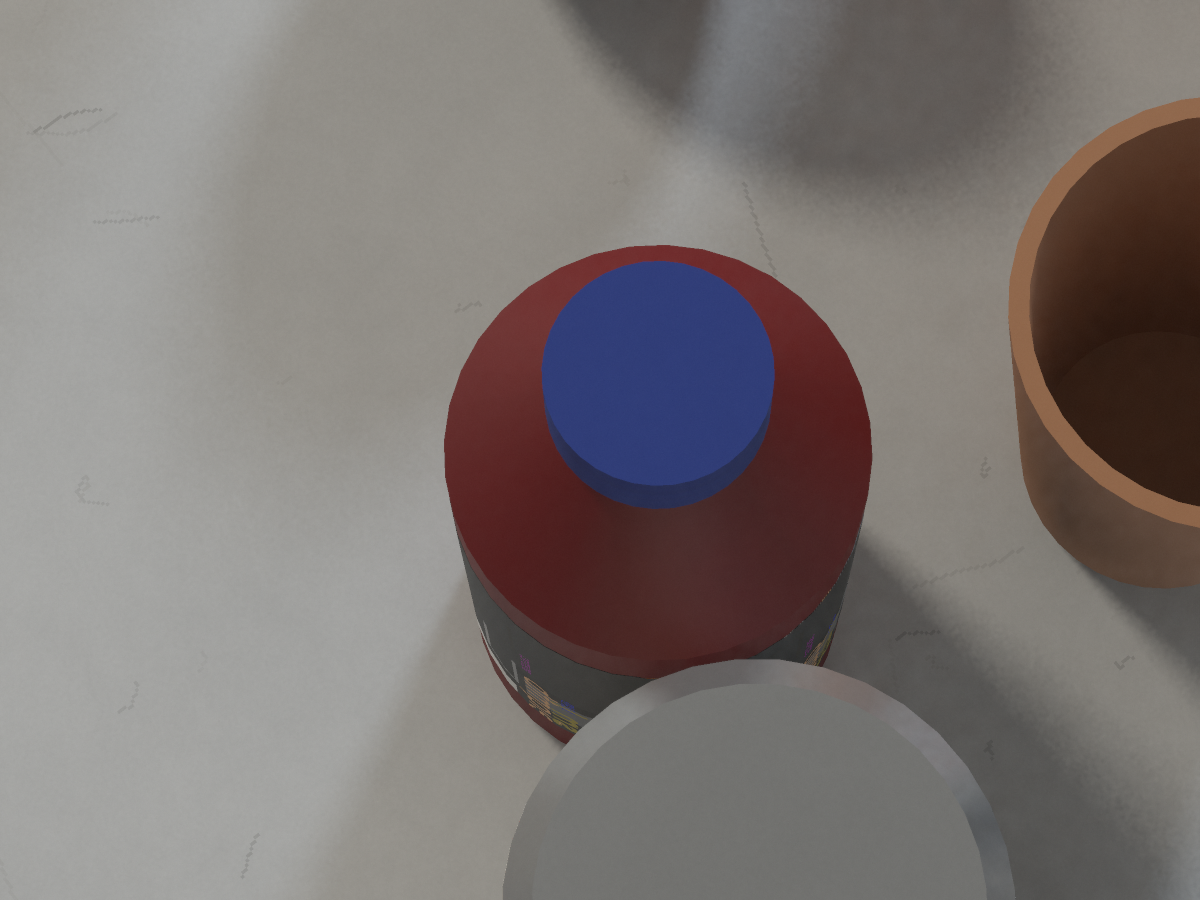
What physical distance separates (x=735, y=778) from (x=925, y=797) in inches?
0.96

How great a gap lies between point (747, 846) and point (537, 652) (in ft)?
0.226

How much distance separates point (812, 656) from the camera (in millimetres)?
566

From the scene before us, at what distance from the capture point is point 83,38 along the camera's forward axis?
0.630 meters

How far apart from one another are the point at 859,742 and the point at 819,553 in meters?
0.040

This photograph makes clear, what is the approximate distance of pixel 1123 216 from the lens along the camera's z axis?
0.561 metres

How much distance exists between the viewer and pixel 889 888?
0.470 metres

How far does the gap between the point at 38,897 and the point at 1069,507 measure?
176 millimetres

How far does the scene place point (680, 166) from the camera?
24.52 inches

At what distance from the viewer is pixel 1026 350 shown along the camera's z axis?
1.729 feet

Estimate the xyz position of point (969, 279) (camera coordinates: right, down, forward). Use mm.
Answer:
(62, -28, 617)

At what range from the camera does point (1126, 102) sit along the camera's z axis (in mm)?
624

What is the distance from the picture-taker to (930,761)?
474 mm

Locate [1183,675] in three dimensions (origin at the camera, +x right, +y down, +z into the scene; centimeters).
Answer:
(9.5, 3.7, 60.0)

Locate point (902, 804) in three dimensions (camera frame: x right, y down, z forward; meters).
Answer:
(0.039, 0.045, 0.473)

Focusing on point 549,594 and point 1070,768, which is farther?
point 1070,768

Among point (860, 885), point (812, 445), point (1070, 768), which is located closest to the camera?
point (860, 885)

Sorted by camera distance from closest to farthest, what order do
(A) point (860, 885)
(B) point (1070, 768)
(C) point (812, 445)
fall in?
(A) point (860, 885), (C) point (812, 445), (B) point (1070, 768)

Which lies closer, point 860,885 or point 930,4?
point 860,885

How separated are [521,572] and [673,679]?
0.114 feet

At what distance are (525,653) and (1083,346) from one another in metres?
0.120

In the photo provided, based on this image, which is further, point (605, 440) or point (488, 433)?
point (488, 433)

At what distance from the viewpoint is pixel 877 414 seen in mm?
612
